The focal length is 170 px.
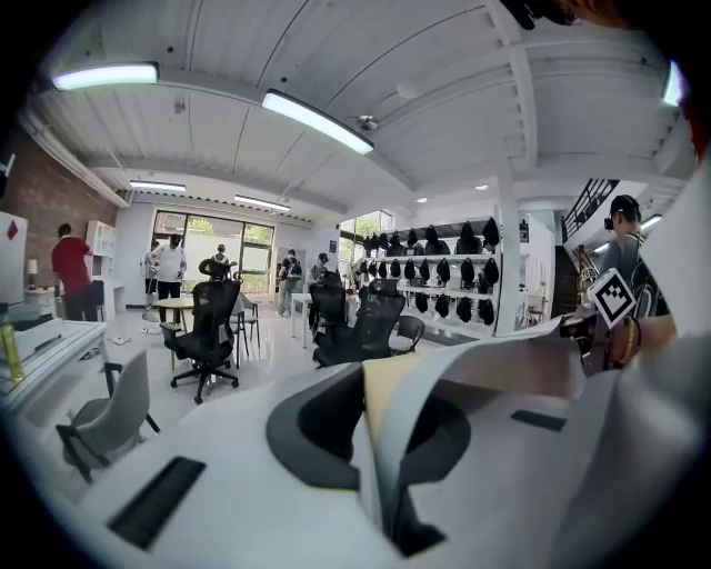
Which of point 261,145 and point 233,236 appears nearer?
point 261,145

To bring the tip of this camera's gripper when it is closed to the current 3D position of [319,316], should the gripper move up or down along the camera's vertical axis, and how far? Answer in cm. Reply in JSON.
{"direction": "down", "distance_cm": 30.9}

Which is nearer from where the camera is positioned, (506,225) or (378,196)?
(506,225)

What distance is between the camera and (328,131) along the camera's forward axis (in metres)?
1.274

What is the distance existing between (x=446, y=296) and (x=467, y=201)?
17.656 ft

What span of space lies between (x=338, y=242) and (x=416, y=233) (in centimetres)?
335.0

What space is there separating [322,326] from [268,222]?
371.5cm

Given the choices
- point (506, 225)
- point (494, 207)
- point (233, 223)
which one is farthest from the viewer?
point (233, 223)

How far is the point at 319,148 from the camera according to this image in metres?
1.920

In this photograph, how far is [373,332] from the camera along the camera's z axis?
58.66 inches

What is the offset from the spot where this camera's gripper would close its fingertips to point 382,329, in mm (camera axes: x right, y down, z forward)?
(208, 365, 1326)

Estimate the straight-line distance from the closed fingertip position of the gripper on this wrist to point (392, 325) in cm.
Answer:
135.2

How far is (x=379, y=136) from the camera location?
65.38 inches

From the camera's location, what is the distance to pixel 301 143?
180.6cm

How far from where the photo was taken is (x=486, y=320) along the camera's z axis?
1421 mm

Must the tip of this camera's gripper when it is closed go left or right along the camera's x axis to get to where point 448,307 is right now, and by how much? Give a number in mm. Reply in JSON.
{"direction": "right", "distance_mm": 990}

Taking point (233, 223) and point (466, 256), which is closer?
point (466, 256)

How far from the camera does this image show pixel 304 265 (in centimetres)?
457.0

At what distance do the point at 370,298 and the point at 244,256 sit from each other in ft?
11.875

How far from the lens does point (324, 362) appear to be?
1.201 metres

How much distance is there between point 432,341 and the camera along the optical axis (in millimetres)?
2450

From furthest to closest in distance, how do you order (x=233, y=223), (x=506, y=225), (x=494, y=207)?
(x=233, y=223) > (x=506, y=225) > (x=494, y=207)

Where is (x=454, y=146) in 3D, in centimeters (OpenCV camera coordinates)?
(122.8, -173.1, 160.3)

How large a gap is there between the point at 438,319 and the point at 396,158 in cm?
227.5

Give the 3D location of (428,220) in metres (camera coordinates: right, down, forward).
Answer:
(2.817, -2.479, 6.237)

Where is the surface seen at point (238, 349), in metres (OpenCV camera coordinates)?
(-1.333, 0.752, 1.560)

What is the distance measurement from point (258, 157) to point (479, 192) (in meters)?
6.105
